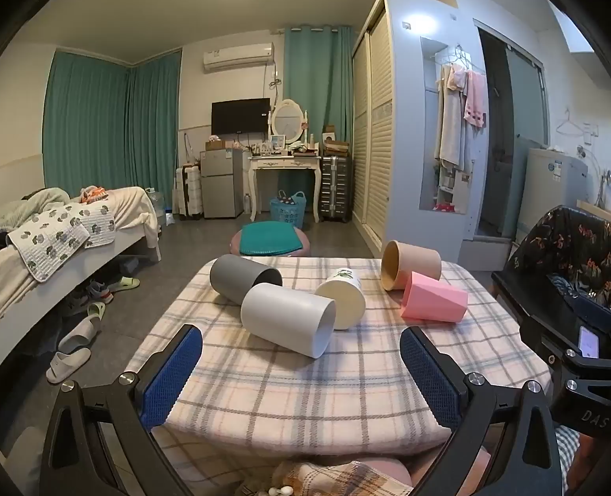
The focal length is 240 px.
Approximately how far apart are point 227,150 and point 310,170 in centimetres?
96.5

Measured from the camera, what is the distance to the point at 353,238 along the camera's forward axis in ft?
7.213

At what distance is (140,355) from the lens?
238 mm

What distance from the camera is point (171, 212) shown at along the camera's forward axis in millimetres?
2956

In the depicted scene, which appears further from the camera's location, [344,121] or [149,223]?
[344,121]

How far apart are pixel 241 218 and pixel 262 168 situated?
0.662 m

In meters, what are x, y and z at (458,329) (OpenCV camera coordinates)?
(0.232, 0.120, 0.296)

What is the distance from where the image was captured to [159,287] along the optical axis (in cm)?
131.3

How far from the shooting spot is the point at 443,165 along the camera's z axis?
1.275 meters

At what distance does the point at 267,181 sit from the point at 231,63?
65.81 inches

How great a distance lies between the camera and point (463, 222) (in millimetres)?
1413

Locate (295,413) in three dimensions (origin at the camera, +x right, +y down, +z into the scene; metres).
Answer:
(-0.009, 0.160, 0.194)

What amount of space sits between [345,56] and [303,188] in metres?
1.796

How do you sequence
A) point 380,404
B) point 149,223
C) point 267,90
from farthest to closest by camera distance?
point 267,90 > point 149,223 > point 380,404

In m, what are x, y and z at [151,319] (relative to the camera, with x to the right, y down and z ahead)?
(-0.796, 0.362, 1.028)

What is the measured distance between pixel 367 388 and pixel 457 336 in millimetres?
168

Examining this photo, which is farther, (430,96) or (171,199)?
(171,199)

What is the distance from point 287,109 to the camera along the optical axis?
8.205 ft

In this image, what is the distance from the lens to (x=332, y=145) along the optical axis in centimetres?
240.3

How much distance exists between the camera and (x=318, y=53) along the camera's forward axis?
88.13 inches

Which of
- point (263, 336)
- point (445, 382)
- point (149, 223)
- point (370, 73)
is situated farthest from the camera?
point (370, 73)

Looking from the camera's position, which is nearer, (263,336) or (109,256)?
(263,336)

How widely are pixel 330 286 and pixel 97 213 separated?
4.487ft
